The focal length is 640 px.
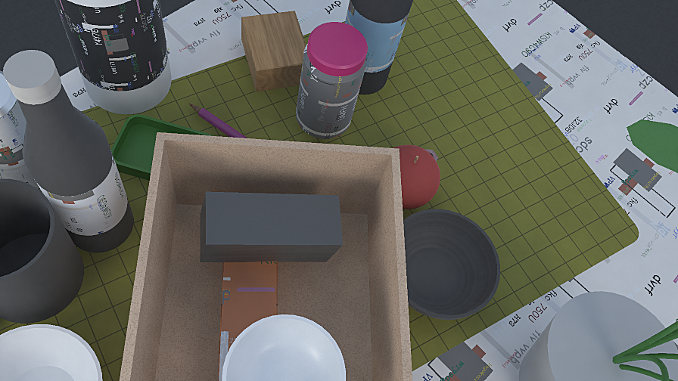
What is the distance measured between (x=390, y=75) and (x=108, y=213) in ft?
1.153

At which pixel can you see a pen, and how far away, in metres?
(217, 122), 0.655 metres

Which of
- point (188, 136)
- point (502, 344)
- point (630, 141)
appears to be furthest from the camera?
point (630, 141)

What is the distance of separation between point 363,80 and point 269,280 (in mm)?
255

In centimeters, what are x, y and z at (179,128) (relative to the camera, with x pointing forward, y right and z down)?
(63.9, -16.0, -6.2)

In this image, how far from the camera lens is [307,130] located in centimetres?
66.3

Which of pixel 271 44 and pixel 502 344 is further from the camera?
pixel 271 44

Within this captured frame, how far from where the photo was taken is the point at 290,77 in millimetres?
684

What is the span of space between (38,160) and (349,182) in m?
0.257

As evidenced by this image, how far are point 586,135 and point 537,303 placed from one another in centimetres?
22.2

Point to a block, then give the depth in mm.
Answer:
(273, 49), 673 mm

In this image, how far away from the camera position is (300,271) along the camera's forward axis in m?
0.599

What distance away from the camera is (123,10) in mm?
533

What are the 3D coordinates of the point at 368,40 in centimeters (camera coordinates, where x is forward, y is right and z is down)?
(63.1, 3.0, -14.9)

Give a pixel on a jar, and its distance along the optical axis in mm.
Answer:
(331, 79), 582 mm

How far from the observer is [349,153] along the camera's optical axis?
1.743 feet

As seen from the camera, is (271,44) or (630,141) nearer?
(271,44)

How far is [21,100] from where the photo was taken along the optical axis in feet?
1.319

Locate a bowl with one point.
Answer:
(449, 264)

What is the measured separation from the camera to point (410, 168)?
0.603 metres

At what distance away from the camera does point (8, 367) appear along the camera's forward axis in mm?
518
